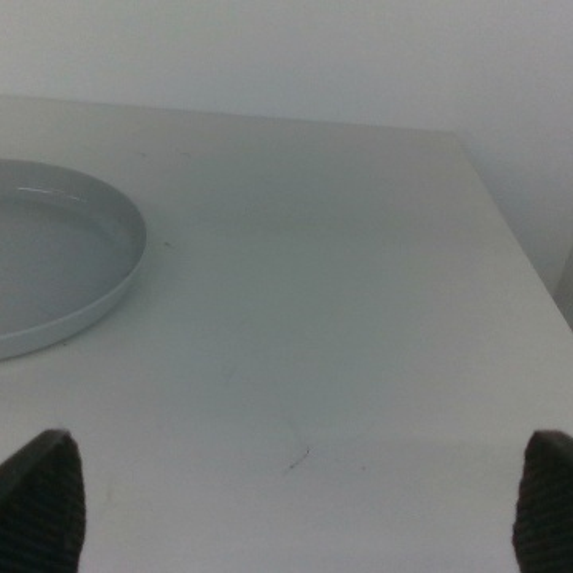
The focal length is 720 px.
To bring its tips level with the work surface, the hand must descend 14.2cm.
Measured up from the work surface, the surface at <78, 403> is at 0.0cm.
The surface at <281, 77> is 3.5cm above the work surface.
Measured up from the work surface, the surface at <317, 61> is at 5.0cm.
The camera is 23.4cm above the work surface.
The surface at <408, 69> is 5.0cm above the work surface.
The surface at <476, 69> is 5.4cm above the work surface.
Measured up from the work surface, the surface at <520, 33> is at 8.6cm.
